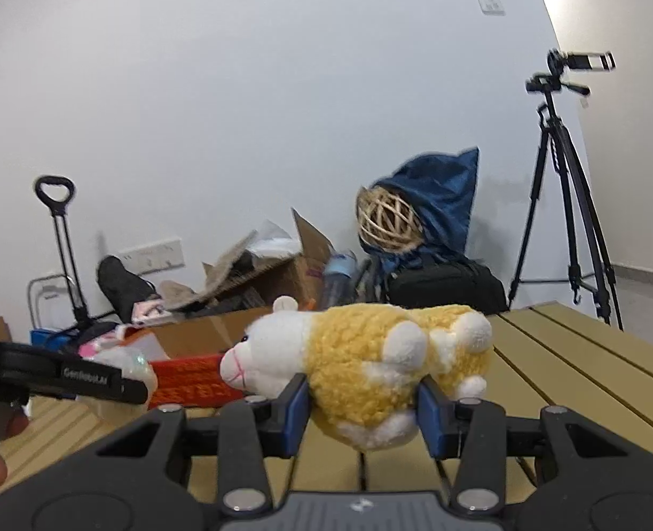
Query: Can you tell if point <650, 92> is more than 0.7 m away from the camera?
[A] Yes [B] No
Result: A
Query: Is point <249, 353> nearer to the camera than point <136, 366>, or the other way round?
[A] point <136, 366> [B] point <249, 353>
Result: B
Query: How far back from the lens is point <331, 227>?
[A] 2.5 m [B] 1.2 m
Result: B
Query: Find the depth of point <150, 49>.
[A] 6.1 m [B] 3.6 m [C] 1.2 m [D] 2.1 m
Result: C
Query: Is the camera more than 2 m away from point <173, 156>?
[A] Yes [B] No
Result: B
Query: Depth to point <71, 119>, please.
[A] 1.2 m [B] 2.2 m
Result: A
